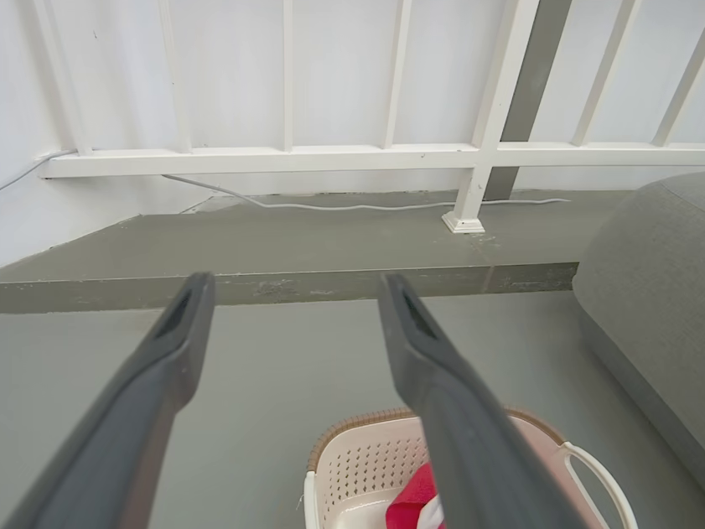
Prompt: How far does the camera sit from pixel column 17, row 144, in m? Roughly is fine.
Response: 0.63 metres

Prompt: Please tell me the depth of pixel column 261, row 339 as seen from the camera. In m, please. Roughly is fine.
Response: 0.73 metres

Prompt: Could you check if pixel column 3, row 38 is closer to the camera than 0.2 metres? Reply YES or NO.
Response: NO

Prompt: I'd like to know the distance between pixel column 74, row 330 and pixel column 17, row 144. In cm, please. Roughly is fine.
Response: 35 centimetres

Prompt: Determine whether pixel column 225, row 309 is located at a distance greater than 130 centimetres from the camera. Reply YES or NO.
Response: NO

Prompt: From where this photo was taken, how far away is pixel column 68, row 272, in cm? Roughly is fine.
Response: 70 centimetres

